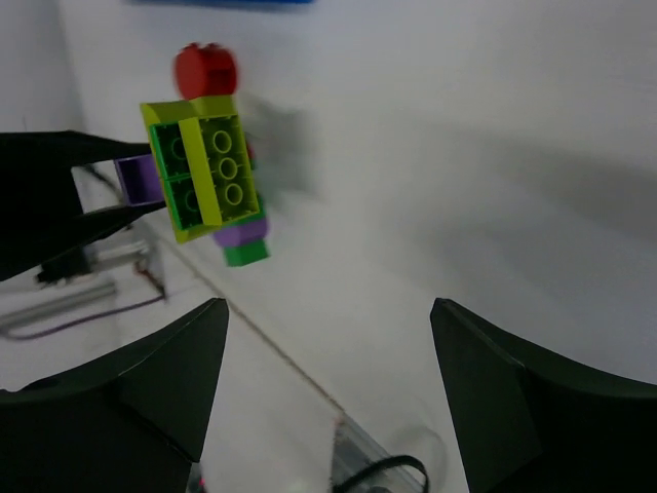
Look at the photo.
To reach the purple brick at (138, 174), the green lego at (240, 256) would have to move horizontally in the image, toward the left.
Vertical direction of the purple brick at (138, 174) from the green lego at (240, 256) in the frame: up
